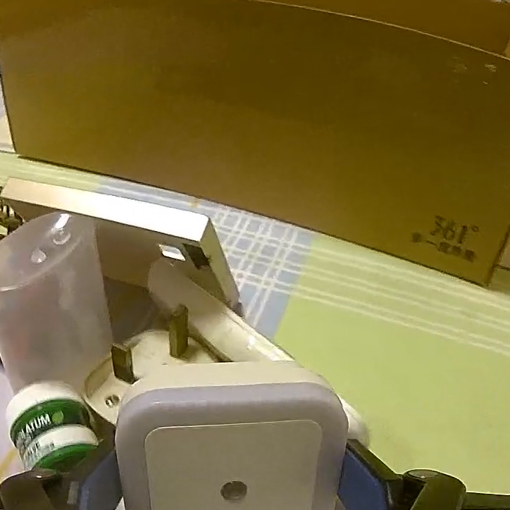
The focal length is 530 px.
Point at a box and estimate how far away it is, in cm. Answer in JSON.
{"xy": [363, 104], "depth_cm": 23.1}
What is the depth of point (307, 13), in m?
0.209
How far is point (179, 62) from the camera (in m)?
0.253
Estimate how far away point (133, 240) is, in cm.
19.6
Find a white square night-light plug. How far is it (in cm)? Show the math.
Pixel: (230, 453)
Endpoints: (119, 466), (343, 454)
Apparent size = √((343 - 119)² + (466 - 454)²) = 224 px
Physical size ≈ 5.6 cm
Distance = focal length · physical size / apparent size = 530 · 5.6 / 224 = 13.2 cm
